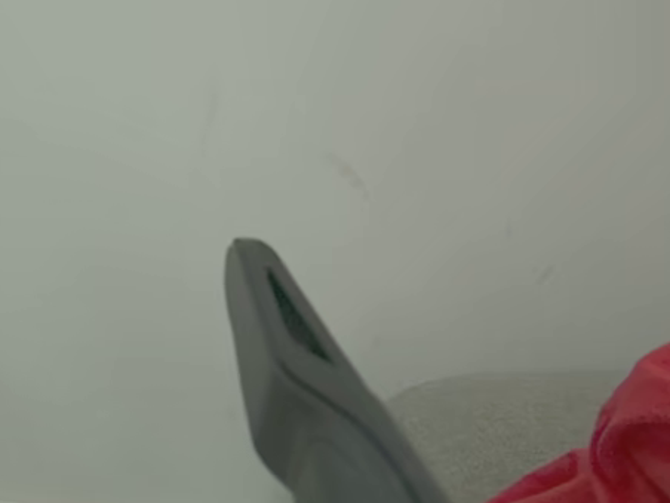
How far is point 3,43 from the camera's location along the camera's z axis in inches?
20.50

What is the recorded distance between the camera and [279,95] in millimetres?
568

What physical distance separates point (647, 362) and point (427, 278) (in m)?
0.343

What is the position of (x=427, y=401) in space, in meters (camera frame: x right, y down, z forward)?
(0.053, 0.094, 0.504)

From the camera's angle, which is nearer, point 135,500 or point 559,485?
point 559,485

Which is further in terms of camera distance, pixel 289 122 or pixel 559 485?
pixel 289 122

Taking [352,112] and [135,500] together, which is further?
[135,500]

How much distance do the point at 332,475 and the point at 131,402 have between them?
62.1 centimetres

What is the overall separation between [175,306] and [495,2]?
338mm

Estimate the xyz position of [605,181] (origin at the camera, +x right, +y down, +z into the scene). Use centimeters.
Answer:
(19.2, -5.4, 62.6)

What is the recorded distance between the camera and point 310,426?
0.273 ft

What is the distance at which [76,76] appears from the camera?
21.22 inches

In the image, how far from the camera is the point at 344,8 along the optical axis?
1.806 ft

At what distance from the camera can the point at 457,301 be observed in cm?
65.3

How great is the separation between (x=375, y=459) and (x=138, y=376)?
604 millimetres

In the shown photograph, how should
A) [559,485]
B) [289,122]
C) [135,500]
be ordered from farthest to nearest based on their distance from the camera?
[135,500]
[289,122]
[559,485]

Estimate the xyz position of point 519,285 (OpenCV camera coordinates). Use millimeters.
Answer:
(137, 26, 653)

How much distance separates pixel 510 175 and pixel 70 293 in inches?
14.41

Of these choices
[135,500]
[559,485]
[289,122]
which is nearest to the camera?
[559,485]

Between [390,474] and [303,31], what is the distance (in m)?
0.510

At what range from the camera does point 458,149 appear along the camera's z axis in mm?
602

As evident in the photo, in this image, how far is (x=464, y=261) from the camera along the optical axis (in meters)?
0.640

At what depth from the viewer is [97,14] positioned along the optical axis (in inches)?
20.64
